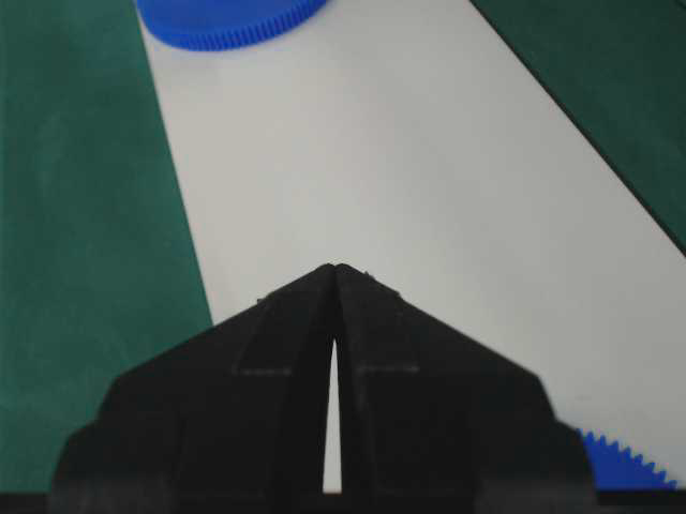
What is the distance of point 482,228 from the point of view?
349 millimetres

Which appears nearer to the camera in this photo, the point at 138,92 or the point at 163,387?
the point at 163,387

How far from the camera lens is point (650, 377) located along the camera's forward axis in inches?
11.39

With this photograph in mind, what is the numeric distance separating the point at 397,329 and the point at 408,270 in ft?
0.77

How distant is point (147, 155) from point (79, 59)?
0.13 m

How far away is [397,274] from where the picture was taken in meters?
0.34

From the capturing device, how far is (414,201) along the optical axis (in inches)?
14.42

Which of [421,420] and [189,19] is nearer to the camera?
[421,420]

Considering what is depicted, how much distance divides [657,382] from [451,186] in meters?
0.14

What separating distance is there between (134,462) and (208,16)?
45.0 centimetres

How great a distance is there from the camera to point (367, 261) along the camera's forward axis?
34.8cm

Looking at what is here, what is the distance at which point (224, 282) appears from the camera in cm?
36.0

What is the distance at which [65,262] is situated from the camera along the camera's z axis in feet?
1.30

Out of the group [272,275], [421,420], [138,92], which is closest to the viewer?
[421,420]

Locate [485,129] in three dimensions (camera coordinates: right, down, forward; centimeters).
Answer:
(8.1, -7.7, 38.7)

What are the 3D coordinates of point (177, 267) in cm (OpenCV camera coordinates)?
(-8.7, 0.0, 37.8)

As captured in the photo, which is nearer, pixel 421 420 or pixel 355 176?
pixel 421 420

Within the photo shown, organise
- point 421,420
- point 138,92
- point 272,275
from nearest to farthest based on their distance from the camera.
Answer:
point 421,420
point 272,275
point 138,92

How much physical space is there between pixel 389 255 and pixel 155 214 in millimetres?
145

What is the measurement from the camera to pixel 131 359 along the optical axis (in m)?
0.35

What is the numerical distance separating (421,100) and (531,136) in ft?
0.23

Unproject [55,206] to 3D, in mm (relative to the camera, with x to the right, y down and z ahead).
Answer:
(-173, -37, 426)

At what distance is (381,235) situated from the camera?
35.7 centimetres
